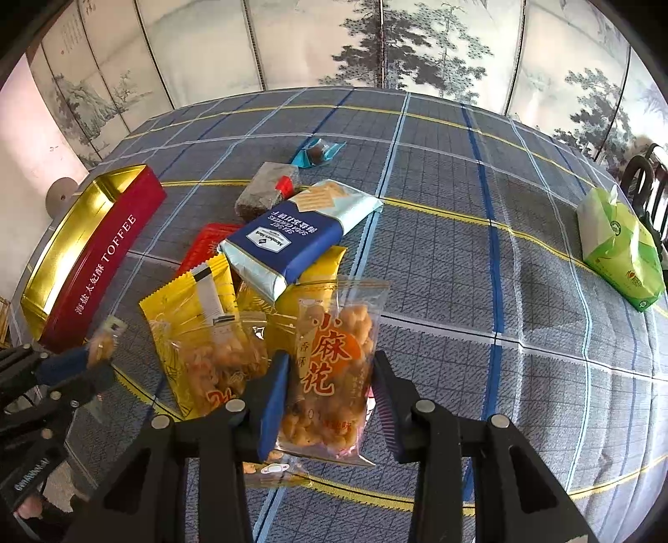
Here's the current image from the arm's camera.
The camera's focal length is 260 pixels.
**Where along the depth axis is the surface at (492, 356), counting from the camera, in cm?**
13.7 cm from the camera.

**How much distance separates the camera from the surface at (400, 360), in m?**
0.146 m from the camera.

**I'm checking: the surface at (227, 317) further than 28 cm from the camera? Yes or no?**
no

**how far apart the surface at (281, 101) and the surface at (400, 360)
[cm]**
Straight line: 46.4 cm.

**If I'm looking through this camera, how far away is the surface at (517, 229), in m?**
Looks like 0.187 m.

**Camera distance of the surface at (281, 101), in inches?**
Depth: 14.6 in.

